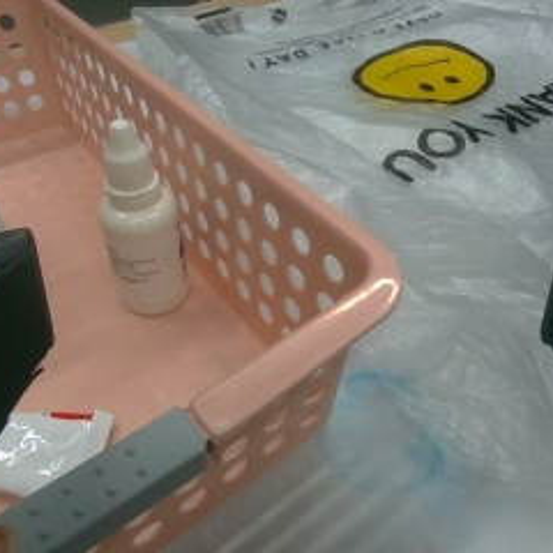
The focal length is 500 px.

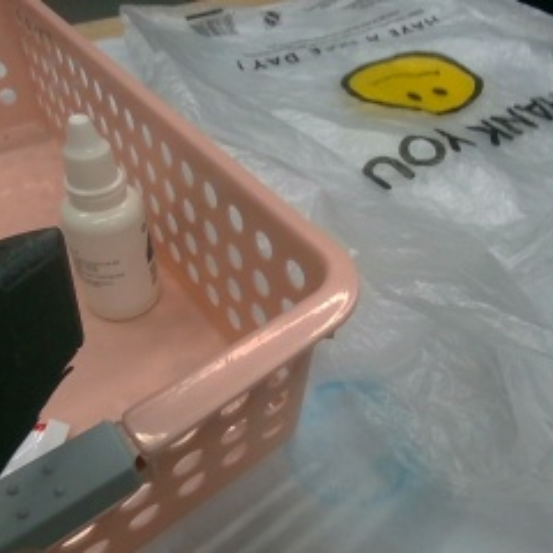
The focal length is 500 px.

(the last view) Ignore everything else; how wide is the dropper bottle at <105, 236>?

3.0 centimeters.

